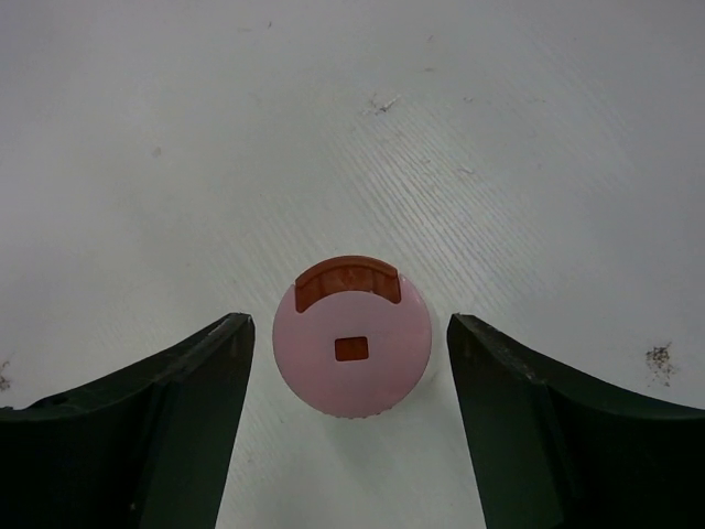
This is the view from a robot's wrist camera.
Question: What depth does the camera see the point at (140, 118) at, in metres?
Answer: The depth is 0.269 metres.

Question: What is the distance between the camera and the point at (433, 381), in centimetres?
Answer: The depth is 21.7 centimetres.

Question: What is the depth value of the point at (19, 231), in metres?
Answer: I'd estimate 0.266 metres.

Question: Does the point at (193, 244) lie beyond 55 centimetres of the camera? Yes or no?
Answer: No

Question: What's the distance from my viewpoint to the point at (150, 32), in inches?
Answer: Somewhere near 11.0 inches.

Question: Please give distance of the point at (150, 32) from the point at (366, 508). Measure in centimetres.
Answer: Roughly 31.2 centimetres.

